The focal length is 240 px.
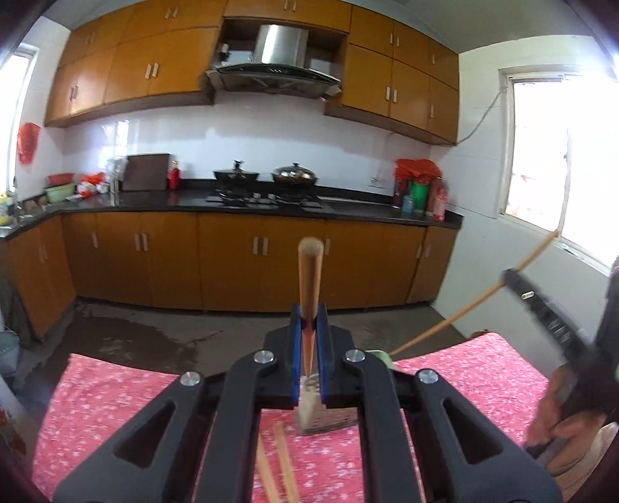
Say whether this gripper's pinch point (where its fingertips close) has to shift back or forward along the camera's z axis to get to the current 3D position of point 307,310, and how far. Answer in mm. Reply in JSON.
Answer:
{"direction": "back", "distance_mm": 30}

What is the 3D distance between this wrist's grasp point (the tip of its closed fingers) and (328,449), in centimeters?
31.8

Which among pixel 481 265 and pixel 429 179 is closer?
pixel 481 265

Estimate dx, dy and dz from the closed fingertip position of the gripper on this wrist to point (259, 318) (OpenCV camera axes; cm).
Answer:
(-33.6, 41.5, 143.3)

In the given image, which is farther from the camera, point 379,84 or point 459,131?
point 459,131

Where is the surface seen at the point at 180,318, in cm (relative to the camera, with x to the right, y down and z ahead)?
(-85.8, 44.3, 139.7)

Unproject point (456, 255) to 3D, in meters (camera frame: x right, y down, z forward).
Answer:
(1.230, 0.028, 1.701)

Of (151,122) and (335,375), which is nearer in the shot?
(335,375)

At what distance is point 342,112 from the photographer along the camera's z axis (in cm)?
151.6

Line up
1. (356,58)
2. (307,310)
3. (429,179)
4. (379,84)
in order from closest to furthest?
1. (307,310)
2. (356,58)
3. (379,84)
4. (429,179)

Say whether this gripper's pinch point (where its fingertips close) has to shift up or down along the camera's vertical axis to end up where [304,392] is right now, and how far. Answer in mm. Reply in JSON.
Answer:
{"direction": "down", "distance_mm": 162}

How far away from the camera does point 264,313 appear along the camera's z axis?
5.302 feet

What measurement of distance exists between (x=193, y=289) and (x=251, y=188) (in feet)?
2.484

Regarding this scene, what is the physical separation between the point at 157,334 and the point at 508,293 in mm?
2335

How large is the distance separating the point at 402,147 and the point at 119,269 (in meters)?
2.465

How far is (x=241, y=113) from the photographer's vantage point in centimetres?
153.6

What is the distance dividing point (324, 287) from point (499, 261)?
1287mm

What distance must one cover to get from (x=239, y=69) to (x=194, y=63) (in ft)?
1.113

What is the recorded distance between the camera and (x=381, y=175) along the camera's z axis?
76.80 inches

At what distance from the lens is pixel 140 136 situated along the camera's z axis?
139.3 cm

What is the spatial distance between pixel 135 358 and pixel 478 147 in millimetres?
2751

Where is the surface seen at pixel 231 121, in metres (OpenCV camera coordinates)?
(-0.578, -0.996, 1.542)

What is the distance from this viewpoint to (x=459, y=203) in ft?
5.459

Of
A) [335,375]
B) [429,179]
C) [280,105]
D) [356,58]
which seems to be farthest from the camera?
[429,179]

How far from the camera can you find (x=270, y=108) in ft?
5.146

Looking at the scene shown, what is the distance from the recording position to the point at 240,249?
134.7 cm

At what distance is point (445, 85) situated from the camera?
1388 millimetres
